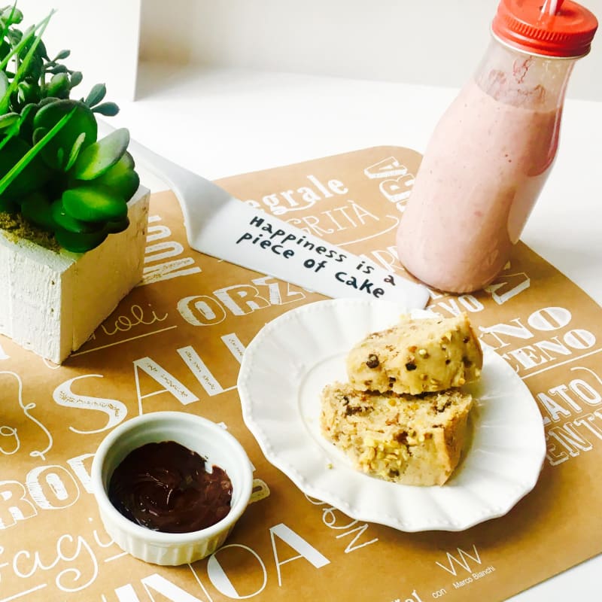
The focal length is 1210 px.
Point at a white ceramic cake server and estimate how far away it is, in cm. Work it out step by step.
Position in the image: (271, 239)
Edge pixels: (99, 124), (422, 307)
Size in pixels = √((422 - 99)² + (307 - 124)²) = 371 px
Actual size ≈ 21.7 cm
Depth = focal length · actual size / size in pixels = 1210 · 21.7 / 371 = 70.8 cm
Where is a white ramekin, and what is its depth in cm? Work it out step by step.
Position in the image: (194, 442)
Edge pixels: (144, 559), (196, 416)
Size in pixels = √((196 - 144)² + (559 - 416)²) = 152 px
Actual size ≈ 6.7 cm
Depth = focal length · actual size / size in pixels = 1210 · 6.7 / 152 = 53.3 cm
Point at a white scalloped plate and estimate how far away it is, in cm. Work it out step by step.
Position in the image: (330, 472)
Edge pixels: (242, 364), (533, 486)
Size in pixels = √((533 - 242)² + (486 - 364)²) = 316 px
Actual size ≈ 15.3 cm
Depth = focal length · actual size / size in pixels = 1210 · 15.3 / 316 = 58.6 cm
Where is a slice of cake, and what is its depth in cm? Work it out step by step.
Position in the image: (398, 432)
Edge pixels: (320, 418), (464, 444)
Size in pixels = √((464 - 320)² + (444 - 418)²) = 146 px
Actual size ≈ 6.9 cm
Depth = focal length · actual size / size in pixels = 1210 · 6.9 / 146 = 57.2 cm
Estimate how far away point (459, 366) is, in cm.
58.4
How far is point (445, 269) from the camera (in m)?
0.696
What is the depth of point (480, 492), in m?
0.565
